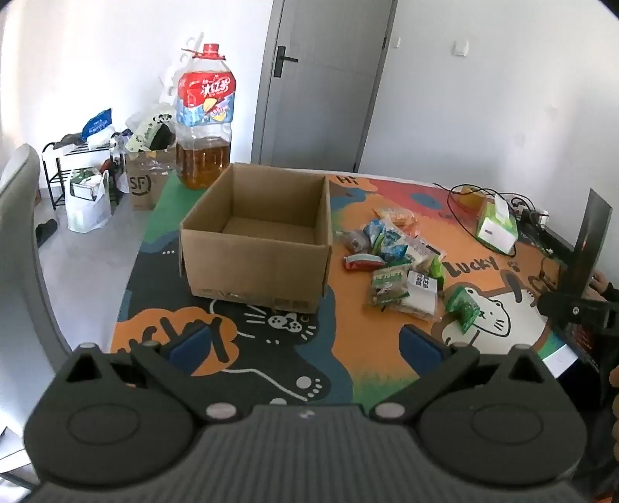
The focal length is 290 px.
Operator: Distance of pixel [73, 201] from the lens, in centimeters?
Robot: approx. 135.3 centimeters
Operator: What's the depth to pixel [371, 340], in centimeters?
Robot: approx. 32.9 centimeters
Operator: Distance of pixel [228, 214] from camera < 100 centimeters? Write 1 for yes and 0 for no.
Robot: 1
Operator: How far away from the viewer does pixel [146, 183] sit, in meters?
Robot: approx. 1.628 meters
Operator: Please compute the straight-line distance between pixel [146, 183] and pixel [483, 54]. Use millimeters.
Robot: approx. 2079 millimeters
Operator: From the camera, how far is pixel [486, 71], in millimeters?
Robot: approx. 938 millimeters
